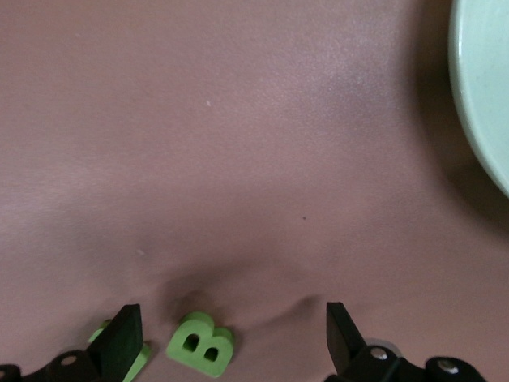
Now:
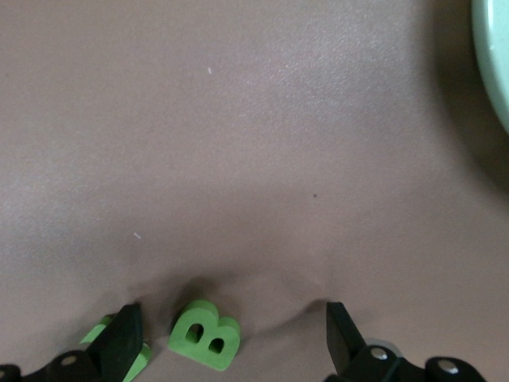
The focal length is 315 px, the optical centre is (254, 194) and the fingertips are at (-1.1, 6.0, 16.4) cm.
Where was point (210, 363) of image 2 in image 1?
[205, 370]
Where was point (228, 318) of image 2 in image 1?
[222, 329]
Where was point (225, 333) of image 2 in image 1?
[219, 343]
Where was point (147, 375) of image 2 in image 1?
[147, 379]
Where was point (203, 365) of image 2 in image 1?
[198, 372]
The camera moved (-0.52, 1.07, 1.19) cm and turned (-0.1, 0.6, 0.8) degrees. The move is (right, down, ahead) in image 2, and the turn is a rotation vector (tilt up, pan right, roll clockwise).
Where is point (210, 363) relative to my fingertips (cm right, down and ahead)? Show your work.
Same point in image 1: (205, 370)
Lens distortion: small
With the camera's turn undone = (205, 370) rotated by (0.1, -0.6, -0.8) degrees = (204, 370)
Parallax in y = 370 - 363 = 7 px, too small to triangulate
Depth ≈ 14.4 cm
Right of the camera = (x - centre x) × depth / focal length = (210 - 254) × 14.4 / 315 = -2.0 cm
Down from the camera = (y - centre y) × depth / focal length = (363 - 194) × 14.4 / 315 = 7.7 cm
From the fingertips = (right, down, depth) - fingertips = (-2.0, 7.7, 14.4) - (-1.1, 6.0, 16.4) = (-0.9, 1.7, -2.0) cm
Between the fingers? maybe
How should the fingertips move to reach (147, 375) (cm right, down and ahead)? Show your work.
Same point in image 1: (147, 379)
Lens distortion: small
With the camera's turn undone = (147, 379) rotated by (0.1, -0.6, -0.8) degrees = (146, 380)
Parallax in y = 380 - 375 = 5 px, too small to triangulate
Depth ≈ 15.2 cm
Right of the camera = (x - centre x) × depth / focal length = (147 - 254) × 15.2 / 315 = -5.2 cm
Down from the camera = (y - centre y) × depth / focal length = (375 - 194) × 15.2 / 315 = 8.7 cm
From the fingertips = (right, down, depth) - fingertips = (-5.2, 8.7, 15.2) - (-1.1, 6.0, 16.4) = (-4.1, 2.7, -1.2) cm
Between the fingers? no
